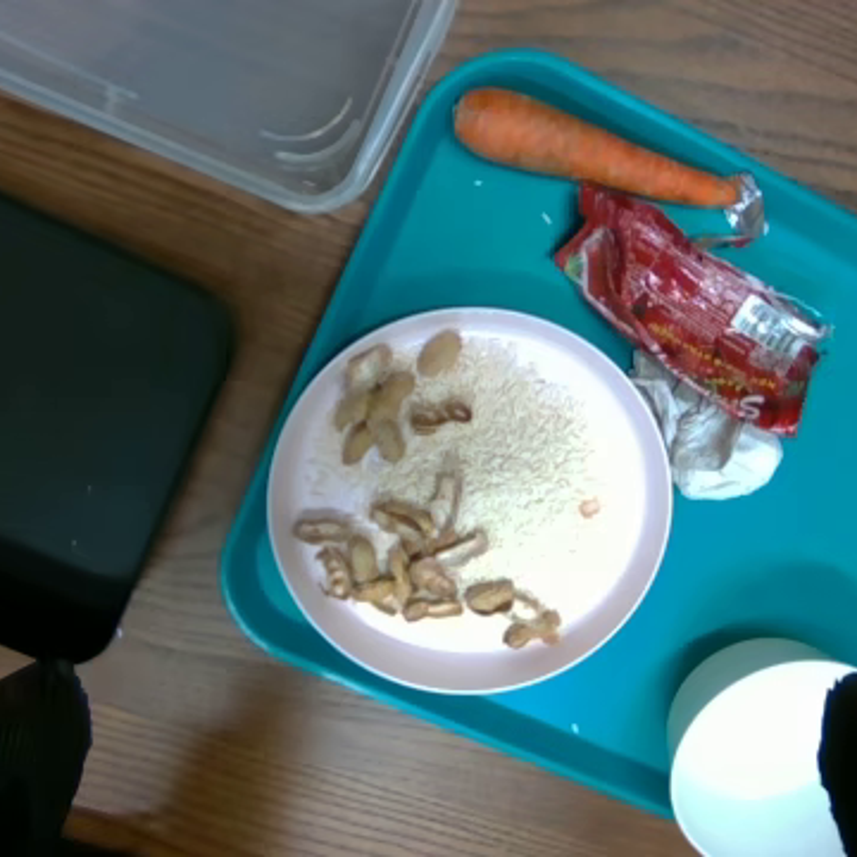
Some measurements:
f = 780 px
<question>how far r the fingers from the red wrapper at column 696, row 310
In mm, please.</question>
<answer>approx 287 mm</answer>
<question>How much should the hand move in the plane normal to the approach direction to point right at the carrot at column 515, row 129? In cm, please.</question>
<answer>The alignment correction needed for the carrot at column 515, row 129 in gripper coordinates is 2.4 cm to the right and 4.3 cm up.</answer>
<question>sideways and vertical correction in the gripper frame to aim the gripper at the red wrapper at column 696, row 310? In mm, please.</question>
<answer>To center the red wrapper at column 696, row 310 on the tool axis, the gripper moves 107 mm to the right and 32 mm down.</answer>
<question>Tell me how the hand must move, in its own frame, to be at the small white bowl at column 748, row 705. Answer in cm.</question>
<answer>Move 15.0 cm to the right, 22.9 cm down and 22.3 cm forward.</answer>
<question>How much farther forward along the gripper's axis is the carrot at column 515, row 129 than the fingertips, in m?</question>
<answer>Approx. 0.268 m.</answer>
